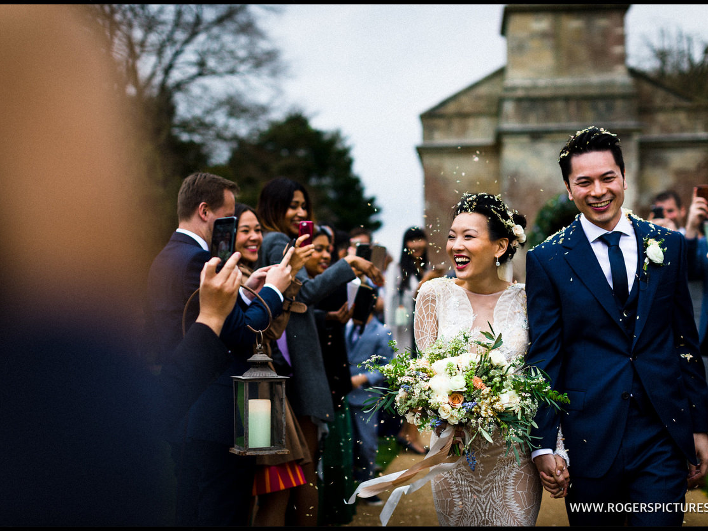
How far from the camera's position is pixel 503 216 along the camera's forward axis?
400cm

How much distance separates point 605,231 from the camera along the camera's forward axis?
3.57 metres

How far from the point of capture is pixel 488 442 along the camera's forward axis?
3.74 meters

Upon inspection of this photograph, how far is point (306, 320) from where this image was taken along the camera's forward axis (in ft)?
16.5

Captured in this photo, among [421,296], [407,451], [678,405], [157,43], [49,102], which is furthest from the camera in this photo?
[157,43]

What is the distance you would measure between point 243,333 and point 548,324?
1.50m

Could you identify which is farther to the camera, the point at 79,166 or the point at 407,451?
the point at 407,451

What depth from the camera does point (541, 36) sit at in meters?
19.2

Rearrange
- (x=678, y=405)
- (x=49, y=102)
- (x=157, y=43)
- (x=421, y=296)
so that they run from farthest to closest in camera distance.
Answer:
(x=157, y=43)
(x=421, y=296)
(x=678, y=405)
(x=49, y=102)

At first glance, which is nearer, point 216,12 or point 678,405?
point 678,405

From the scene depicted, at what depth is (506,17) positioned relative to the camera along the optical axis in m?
19.4

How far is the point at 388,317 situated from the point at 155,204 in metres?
7.26

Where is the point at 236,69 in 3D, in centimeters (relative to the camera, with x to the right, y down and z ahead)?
(-285, -475, 1710)

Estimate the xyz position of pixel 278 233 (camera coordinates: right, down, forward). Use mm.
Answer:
(-547, -232, 5132)

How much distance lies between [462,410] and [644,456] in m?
0.90

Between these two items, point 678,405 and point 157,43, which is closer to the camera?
point 678,405

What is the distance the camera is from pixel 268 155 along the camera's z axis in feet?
99.6

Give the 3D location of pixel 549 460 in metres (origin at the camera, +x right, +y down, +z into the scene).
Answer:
(0.93, 0.93, 3.34)

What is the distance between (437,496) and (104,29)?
291 centimetres

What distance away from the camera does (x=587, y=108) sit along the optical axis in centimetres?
1848

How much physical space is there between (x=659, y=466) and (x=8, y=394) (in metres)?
2.81

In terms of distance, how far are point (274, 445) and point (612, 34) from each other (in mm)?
18779

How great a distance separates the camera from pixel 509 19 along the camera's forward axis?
1937 centimetres
